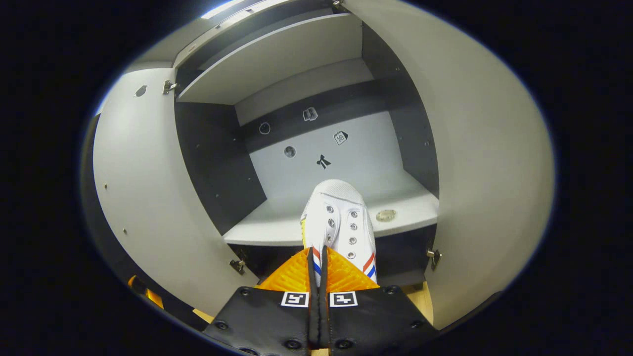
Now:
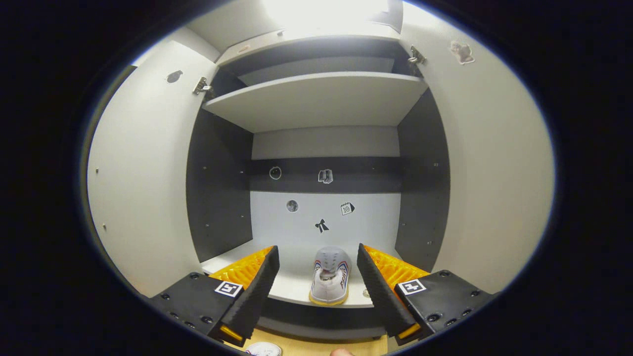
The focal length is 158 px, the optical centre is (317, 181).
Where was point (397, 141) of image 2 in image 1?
[366, 68]
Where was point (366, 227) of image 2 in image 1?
[366, 149]
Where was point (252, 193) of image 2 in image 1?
[251, 154]
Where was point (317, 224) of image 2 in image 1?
[318, 161]
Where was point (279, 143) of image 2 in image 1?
[257, 103]
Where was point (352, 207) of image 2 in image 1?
[345, 135]
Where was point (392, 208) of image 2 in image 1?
[385, 126]
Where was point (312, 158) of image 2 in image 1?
[291, 104]
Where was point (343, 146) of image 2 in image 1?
[316, 84]
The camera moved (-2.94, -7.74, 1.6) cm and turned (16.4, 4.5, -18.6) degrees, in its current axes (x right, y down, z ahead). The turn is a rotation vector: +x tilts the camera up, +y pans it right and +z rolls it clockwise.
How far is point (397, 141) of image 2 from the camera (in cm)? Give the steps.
Match in image 1: (366, 68)
Lens distortion: too large to triangulate
Depth ≈ 40.9 cm
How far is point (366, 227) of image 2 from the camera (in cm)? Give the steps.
Match in image 1: (366, 149)
Lens distortion: too large to triangulate
Depth ≈ 42.4 cm
